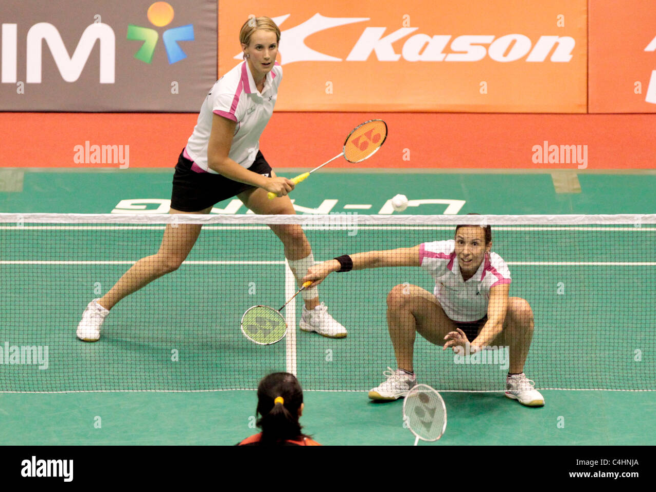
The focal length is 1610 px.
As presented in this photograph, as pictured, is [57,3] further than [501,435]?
Yes

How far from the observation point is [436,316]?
857cm

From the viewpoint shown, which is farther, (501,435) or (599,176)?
(599,176)

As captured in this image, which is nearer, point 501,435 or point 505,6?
point 501,435

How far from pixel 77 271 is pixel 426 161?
5040 millimetres

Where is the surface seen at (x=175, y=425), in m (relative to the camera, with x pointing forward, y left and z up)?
(7.99, 0.75, -0.89)

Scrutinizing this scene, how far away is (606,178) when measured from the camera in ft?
52.3

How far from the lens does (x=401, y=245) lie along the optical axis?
42.7ft

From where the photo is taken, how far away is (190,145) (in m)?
9.85

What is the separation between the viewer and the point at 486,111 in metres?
16.4

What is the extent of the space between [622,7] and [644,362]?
7.59 meters

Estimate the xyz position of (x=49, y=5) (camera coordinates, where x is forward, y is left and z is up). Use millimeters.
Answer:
(16019, 2764, 2383)

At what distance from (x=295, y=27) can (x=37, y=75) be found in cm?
262

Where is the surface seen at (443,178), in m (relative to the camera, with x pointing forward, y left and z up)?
(15.94, -1.14, 0.67)

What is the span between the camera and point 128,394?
8697mm

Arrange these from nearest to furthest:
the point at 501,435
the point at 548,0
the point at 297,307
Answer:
the point at 501,435 < the point at 297,307 < the point at 548,0

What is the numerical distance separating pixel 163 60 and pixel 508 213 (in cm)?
391

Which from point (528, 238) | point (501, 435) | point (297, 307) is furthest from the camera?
point (528, 238)

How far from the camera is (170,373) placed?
9.37 m

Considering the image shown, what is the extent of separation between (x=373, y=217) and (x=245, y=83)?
50.0 inches

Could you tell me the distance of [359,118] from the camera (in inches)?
643

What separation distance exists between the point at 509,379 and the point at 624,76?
8.26m

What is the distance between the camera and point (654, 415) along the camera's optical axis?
8.23 m
